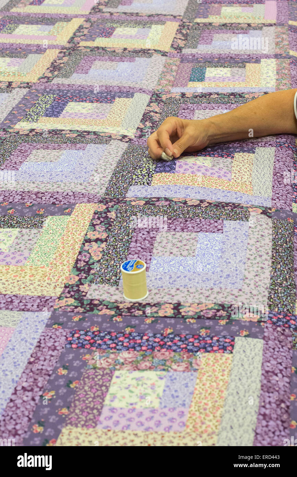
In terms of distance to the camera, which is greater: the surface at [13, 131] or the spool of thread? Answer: surface at [13, 131]
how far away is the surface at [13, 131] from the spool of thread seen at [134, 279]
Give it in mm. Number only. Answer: 522
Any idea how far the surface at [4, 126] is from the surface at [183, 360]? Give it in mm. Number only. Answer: 659
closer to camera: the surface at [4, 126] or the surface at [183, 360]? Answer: surface at [183, 360]
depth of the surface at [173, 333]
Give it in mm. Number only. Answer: 931
